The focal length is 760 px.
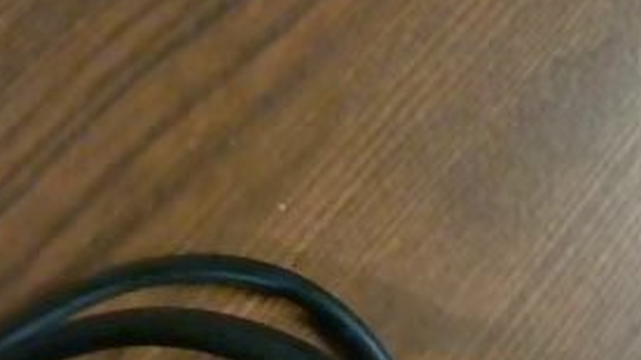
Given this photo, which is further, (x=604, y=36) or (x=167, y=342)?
(x=604, y=36)

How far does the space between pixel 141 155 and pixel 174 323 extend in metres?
0.038

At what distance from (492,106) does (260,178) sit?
55 millimetres

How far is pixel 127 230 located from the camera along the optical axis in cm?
16.6

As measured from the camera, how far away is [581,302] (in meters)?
0.166

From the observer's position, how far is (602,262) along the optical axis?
0.554 feet

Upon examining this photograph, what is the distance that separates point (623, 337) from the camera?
0.540ft

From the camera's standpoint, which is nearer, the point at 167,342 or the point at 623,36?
the point at 167,342

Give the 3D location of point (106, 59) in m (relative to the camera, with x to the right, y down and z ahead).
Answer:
(-0.043, -0.025, 0.175)

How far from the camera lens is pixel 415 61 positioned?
179 millimetres

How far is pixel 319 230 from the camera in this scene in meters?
0.168

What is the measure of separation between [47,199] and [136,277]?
24mm

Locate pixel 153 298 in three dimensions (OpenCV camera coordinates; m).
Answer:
(-0.033, 0.024, 0.163)

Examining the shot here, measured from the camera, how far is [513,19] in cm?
18.3

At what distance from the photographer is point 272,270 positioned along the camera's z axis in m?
0.162

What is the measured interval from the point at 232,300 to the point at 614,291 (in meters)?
0.085

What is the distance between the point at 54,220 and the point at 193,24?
1.98 inches

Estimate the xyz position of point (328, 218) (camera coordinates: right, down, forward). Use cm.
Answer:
(0.2, 0.9, 16.9)

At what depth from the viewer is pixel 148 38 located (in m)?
0.177

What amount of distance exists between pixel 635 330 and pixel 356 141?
78mm
